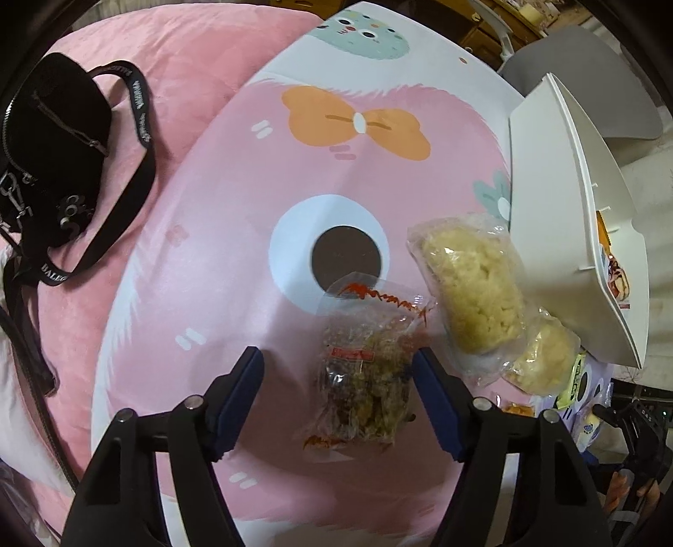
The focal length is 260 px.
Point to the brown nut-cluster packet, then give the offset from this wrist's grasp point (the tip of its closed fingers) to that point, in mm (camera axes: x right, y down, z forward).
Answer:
(365, 379), offset (14, 7, -20)

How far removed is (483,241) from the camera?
0.13 metres

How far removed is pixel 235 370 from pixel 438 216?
0.489ft

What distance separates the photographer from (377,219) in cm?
14.8

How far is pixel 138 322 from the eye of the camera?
112 millimetres

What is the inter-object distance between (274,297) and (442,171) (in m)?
0.14

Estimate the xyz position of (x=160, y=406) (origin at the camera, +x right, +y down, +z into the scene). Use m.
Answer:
(-0.099, 0.069, 0.110)

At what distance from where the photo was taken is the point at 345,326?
0.409 ft

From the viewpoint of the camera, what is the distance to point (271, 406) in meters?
0.12

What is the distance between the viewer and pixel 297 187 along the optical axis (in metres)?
0.14

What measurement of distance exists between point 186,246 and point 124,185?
0.23 meters

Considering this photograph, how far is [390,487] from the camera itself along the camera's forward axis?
134 mm

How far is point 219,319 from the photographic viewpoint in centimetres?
12.4

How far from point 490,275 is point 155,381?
19.9cm

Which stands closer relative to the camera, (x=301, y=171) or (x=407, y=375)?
(x=407, y=375)

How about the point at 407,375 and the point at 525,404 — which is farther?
the point at 525,404

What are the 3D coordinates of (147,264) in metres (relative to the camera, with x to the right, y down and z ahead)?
(-0.105, -0.012, 0.117)
